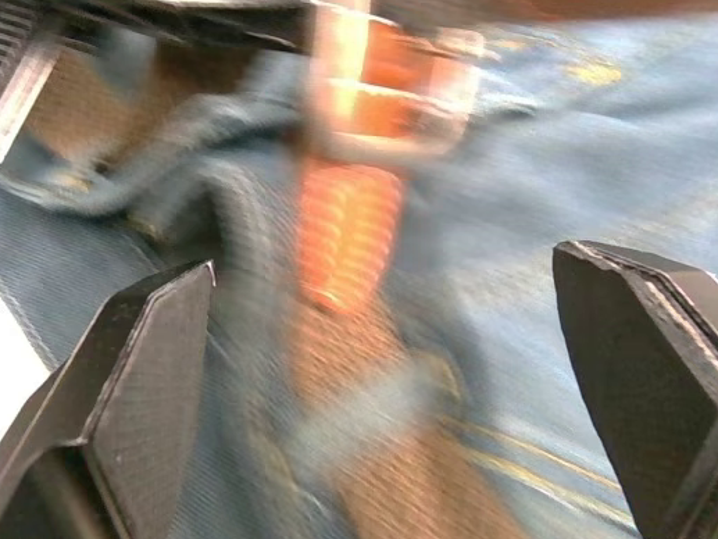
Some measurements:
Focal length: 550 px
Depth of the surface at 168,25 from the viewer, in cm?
Roughly 10.4 cm
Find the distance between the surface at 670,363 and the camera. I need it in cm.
Roughly 6.7 cm
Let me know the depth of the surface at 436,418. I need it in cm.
Roughly 13.3 cm
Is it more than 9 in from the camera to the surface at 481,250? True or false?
False
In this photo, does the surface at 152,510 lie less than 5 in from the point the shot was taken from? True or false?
True
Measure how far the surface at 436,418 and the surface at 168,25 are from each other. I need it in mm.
Roughly 106 mm
